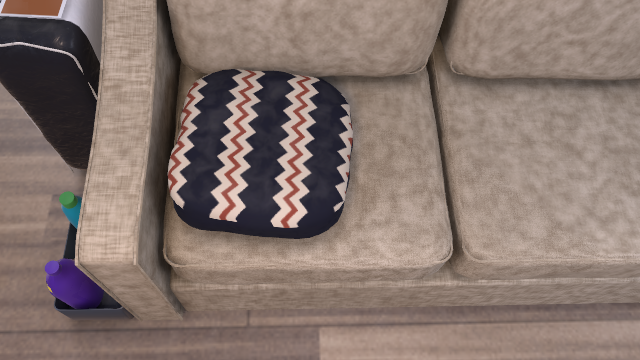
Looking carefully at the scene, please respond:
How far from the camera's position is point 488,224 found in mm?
1329

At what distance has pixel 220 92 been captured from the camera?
4.146ft

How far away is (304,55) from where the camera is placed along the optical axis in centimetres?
139.8

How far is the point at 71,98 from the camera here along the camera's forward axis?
1.423 m

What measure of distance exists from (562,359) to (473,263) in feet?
1.972

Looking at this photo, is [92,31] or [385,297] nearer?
[92,31]

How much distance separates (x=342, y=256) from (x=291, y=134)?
0.313 meters

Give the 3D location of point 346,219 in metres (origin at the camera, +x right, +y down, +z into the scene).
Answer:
(0.065, 0.097, 1.318)

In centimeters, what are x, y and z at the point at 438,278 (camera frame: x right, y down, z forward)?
(31.4, 26.1, 142.5)

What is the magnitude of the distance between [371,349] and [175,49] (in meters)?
1.050

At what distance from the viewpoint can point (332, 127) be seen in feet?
4.094

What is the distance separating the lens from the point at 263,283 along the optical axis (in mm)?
1370

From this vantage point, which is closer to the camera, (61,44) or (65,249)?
(61,44)

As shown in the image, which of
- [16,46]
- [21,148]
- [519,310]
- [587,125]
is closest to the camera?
[16,46]

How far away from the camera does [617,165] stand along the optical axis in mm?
1425

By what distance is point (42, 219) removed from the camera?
1.773 metres

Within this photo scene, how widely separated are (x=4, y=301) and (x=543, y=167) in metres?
1.623

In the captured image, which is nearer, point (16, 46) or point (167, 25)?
point (16, 46)

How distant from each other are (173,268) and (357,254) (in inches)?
17.73

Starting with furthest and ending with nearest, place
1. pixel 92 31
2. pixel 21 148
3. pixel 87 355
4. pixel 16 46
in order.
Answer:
pixel 21 148 > pixel 87 355 > pixel 92 31 > pixel 16 46

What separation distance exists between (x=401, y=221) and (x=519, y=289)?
0.435m

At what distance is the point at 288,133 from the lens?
1220mm

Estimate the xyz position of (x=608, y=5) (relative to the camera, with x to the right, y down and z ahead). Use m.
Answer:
(0.708, -0.428, 1.319)
